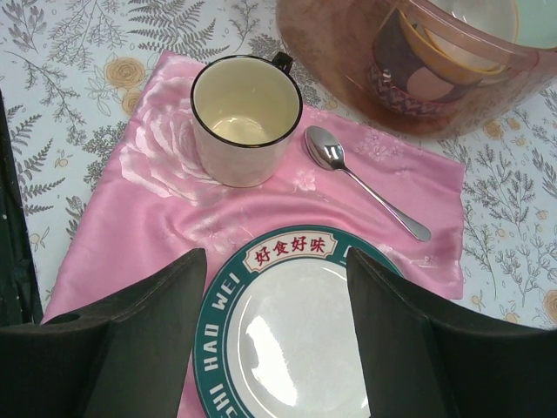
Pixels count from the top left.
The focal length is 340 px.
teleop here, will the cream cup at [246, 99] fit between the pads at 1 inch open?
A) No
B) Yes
A) No
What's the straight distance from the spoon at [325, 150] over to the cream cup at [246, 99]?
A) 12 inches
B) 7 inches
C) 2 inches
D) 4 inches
D) 4 inches
